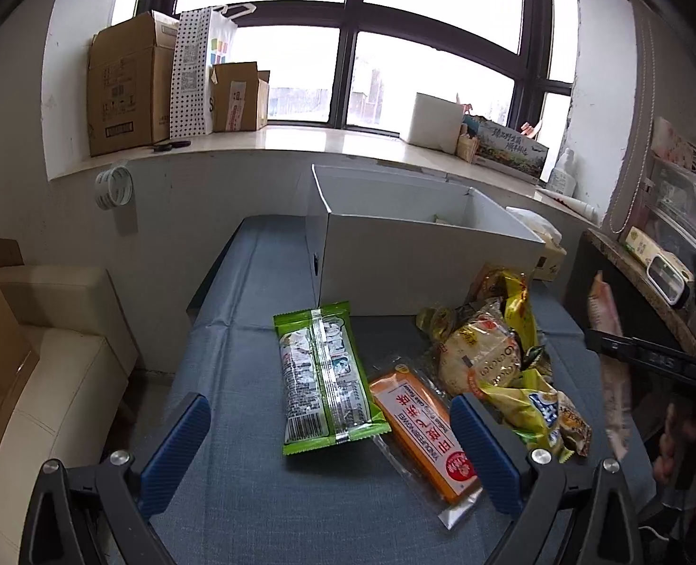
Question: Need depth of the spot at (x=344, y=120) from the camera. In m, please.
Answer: 0.935 m

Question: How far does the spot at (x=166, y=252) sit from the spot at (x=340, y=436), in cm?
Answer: 56.2 cm

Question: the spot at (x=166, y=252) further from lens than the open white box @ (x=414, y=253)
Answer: Yes

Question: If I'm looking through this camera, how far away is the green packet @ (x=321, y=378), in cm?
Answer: 22.5 cm

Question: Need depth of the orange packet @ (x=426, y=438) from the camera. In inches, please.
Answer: 7.8 in

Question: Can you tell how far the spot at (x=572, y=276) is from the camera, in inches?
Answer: 27.0 in

